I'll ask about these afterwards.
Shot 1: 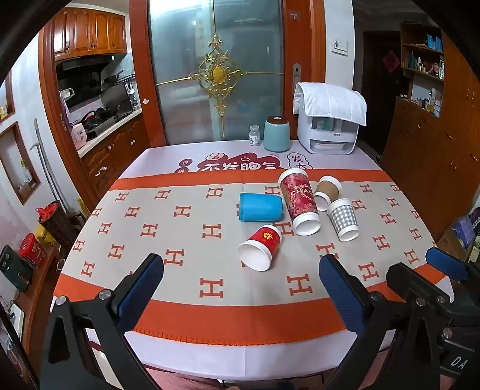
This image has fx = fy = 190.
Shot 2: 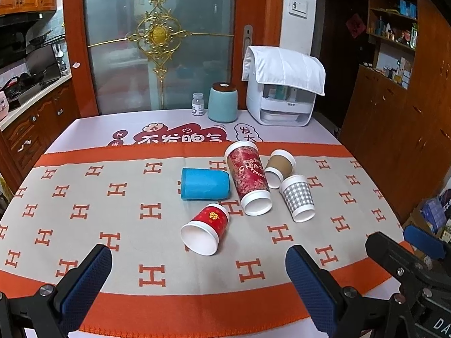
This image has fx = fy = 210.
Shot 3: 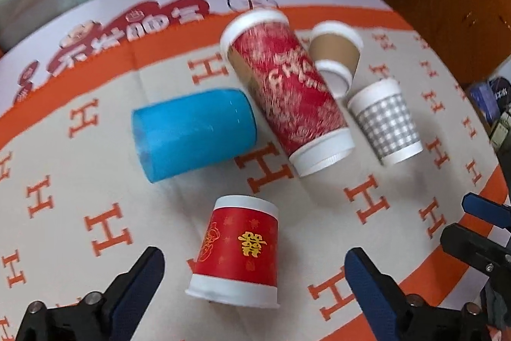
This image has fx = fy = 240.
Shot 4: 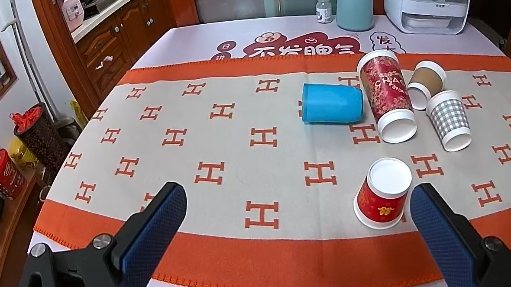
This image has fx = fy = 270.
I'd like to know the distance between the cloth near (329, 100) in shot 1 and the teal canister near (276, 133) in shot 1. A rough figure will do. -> 262 mm
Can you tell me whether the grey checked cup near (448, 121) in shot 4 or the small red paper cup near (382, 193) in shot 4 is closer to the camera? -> the small red paper cup
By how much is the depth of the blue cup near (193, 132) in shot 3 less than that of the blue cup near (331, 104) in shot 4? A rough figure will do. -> 259 mm
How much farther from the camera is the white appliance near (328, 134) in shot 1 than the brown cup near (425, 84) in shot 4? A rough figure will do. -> 200 mm
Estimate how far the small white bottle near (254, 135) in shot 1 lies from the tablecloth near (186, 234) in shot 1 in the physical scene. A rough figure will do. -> 541 mm
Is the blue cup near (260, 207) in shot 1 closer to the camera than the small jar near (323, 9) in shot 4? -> yes
